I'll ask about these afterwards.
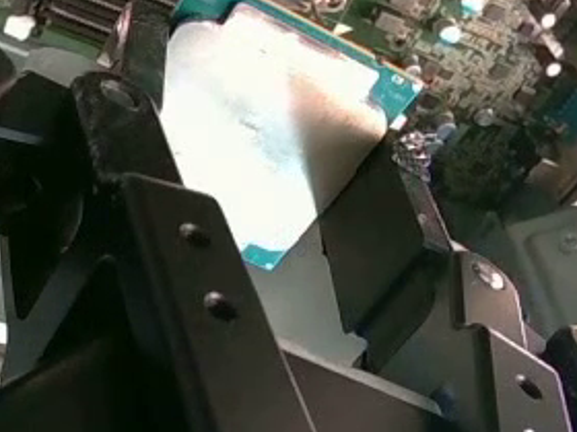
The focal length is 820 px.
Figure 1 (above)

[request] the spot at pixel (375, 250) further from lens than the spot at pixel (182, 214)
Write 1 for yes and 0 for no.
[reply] 1
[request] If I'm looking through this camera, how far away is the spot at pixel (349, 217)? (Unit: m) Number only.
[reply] 0.151
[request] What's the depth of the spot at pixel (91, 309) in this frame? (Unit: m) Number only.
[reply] 0.091
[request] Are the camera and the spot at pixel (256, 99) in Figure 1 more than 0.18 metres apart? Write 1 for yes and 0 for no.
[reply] 0
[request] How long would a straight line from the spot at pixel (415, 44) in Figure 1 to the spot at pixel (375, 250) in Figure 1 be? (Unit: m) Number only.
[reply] 0.197
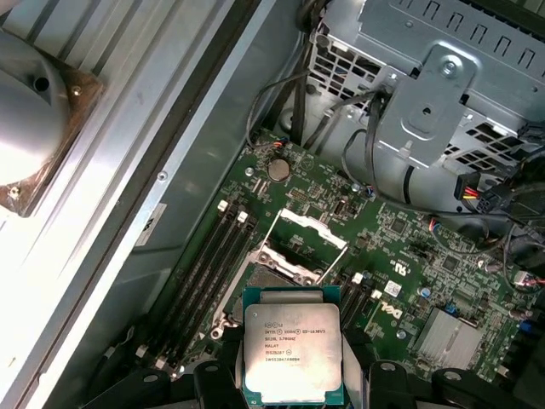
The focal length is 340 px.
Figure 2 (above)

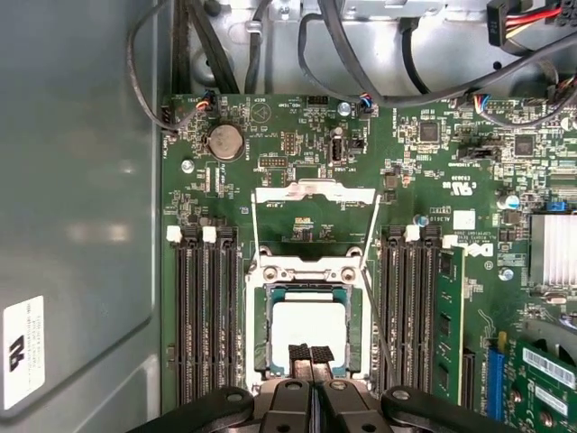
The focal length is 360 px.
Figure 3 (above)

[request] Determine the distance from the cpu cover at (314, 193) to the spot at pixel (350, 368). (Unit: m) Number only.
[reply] 0.111
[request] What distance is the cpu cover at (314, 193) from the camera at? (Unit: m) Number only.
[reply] 0.205
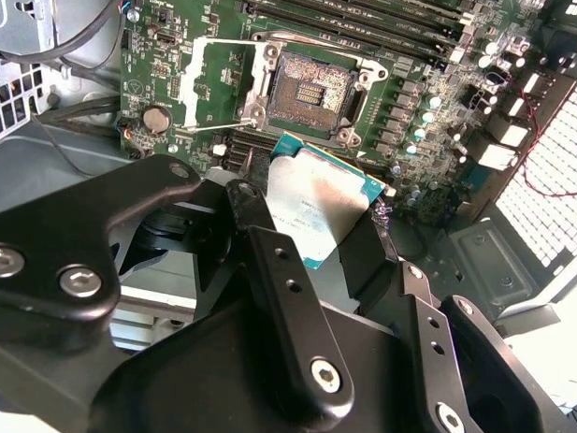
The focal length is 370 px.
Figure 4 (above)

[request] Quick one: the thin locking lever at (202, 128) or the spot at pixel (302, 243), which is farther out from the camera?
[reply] thin locking lever at (202, 128)
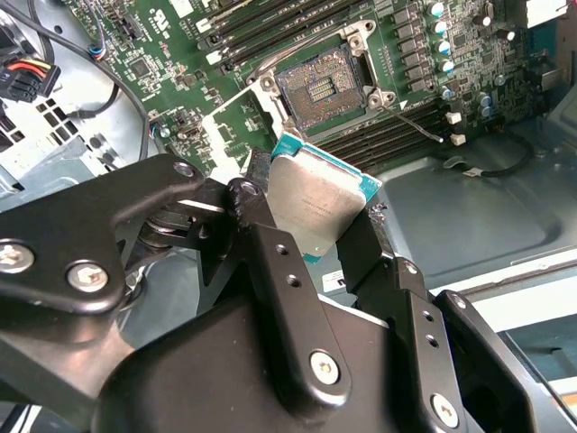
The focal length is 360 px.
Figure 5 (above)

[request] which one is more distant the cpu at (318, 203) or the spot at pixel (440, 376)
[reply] cpu at (318, 203)
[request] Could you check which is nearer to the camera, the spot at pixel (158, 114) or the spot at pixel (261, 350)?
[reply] spot at pixel (261, 350)
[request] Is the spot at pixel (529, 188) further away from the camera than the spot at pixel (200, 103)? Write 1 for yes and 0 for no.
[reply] 0
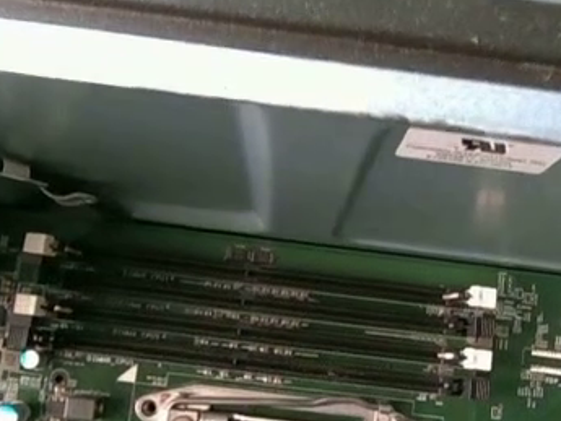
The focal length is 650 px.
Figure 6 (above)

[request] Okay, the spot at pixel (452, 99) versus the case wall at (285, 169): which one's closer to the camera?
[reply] spot at pixel (452, 99)
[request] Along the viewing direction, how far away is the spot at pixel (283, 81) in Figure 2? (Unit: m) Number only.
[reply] 0.299
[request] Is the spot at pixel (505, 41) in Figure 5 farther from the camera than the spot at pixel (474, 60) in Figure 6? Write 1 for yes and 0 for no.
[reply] 1
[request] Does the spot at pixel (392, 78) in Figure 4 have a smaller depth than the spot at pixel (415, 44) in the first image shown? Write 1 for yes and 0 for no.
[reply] 1
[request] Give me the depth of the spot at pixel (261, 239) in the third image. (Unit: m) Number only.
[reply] 0.216
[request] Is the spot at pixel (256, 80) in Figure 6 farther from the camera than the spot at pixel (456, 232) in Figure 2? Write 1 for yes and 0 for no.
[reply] 0
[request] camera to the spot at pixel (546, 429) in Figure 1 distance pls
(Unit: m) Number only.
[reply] 0.093
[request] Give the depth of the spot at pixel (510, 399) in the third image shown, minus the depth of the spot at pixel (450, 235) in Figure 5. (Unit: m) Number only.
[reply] -0.041
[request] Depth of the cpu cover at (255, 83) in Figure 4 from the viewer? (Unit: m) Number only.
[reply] 0.274
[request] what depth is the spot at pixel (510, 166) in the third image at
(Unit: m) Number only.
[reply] 0.215
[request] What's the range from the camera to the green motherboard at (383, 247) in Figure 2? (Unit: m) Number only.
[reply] 0.312
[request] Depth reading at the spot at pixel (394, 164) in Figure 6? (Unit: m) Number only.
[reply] 0.138
